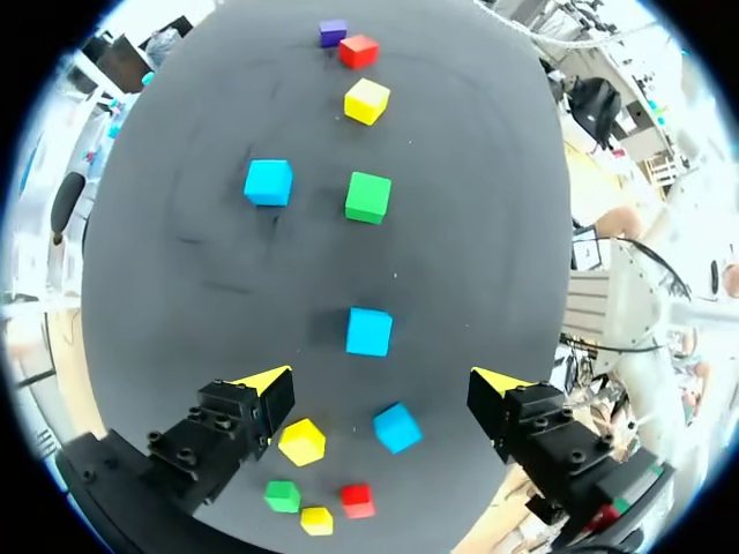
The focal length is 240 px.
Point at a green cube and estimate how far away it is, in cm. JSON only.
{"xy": [367, 196], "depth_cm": 17.1}
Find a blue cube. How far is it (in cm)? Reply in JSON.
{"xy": [367, 335], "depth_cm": 17.4}
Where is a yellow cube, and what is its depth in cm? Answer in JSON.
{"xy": [365, 100], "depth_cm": 16.8}
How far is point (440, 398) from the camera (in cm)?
21.4
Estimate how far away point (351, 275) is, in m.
0.200
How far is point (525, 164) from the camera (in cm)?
22.7
